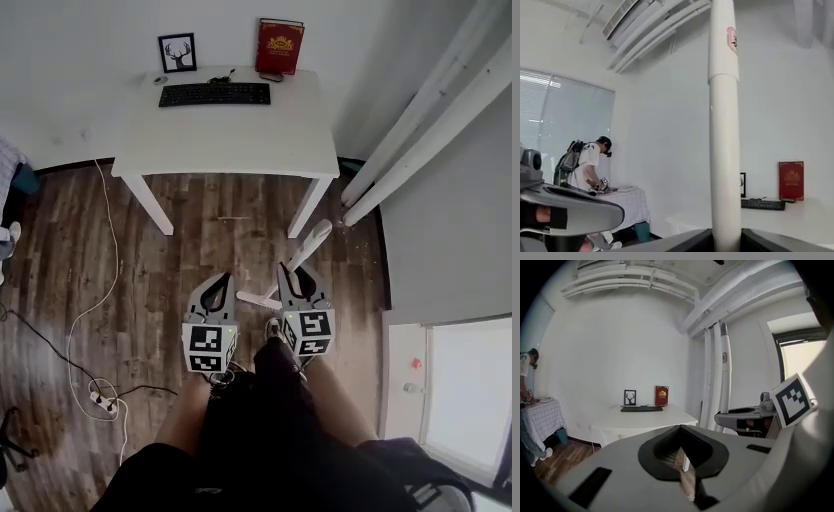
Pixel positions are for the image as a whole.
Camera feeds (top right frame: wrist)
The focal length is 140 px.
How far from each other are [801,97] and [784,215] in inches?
32.80

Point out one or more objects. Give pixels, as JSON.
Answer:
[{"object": "person", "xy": [589, 167]}]

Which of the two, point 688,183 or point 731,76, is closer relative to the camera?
point 731,76

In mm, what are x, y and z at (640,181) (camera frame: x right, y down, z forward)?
(-562, 755, 1956)

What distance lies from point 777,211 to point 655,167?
1.480 metres

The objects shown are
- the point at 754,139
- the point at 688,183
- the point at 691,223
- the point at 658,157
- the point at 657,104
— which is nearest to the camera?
the point at 691,223

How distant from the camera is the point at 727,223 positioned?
0.239 ft

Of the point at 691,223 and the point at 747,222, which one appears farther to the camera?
the point at 691,223

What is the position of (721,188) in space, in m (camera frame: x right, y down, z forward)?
(0.028, 0.041, 0.081)

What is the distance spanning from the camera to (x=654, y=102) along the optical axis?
202.6cm

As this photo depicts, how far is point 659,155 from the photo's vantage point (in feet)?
5.600

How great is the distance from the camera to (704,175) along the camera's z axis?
3.861ft

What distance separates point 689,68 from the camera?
5.424ft

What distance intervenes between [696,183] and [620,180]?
5.194ft

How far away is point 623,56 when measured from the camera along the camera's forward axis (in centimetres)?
233.5

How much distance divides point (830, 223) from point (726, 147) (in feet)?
2.084

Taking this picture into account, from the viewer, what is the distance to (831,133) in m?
0.518

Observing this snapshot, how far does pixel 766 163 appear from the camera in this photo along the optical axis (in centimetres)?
80.2
